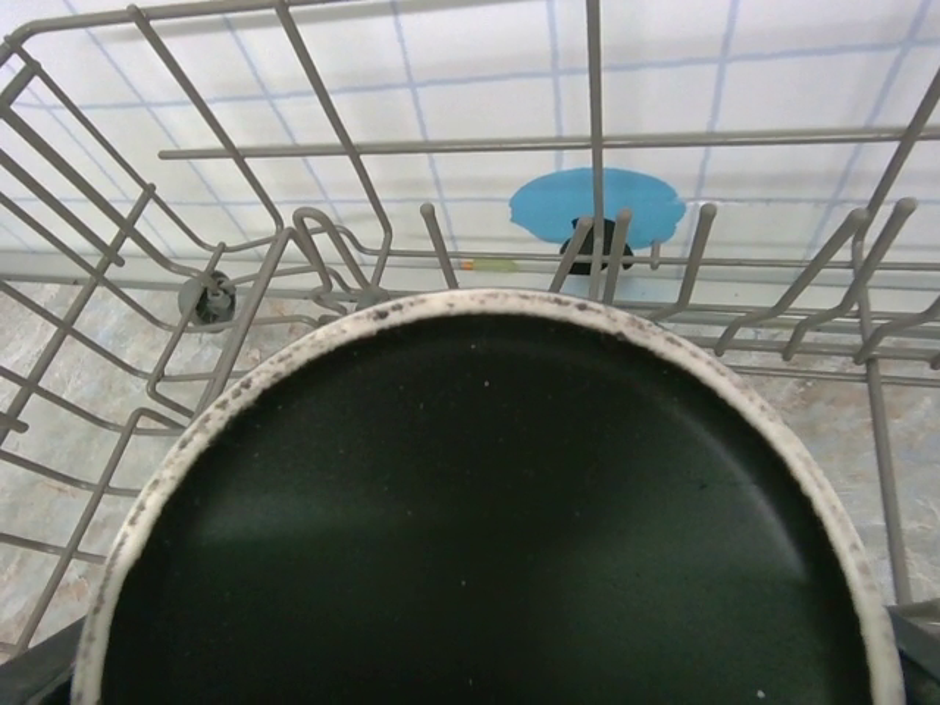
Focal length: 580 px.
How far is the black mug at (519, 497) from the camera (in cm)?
5.8
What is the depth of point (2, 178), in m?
0.385
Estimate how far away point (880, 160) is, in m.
0.236
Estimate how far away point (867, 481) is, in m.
0.234
